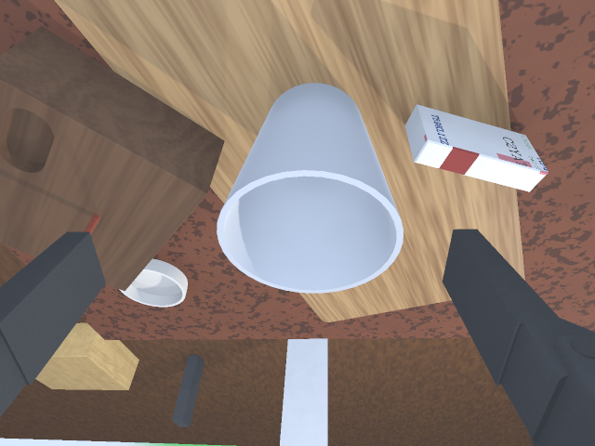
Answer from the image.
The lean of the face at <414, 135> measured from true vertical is 0 degrees.
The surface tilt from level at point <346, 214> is 82 degrees.
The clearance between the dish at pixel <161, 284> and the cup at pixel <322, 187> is 6.6 inches.
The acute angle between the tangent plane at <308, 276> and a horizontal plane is 82 degrees.
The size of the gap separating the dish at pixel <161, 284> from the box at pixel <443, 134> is 9.6 inches.
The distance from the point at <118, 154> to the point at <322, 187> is 4.7 inches.
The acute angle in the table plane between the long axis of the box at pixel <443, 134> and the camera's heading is 78 degrees.
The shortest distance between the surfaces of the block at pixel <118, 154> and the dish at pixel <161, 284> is 1.0 inches.
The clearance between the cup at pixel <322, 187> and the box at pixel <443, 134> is 0.8 inches.
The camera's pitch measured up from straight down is 47 degrees.
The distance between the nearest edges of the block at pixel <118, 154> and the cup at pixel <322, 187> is 0.9 inches.
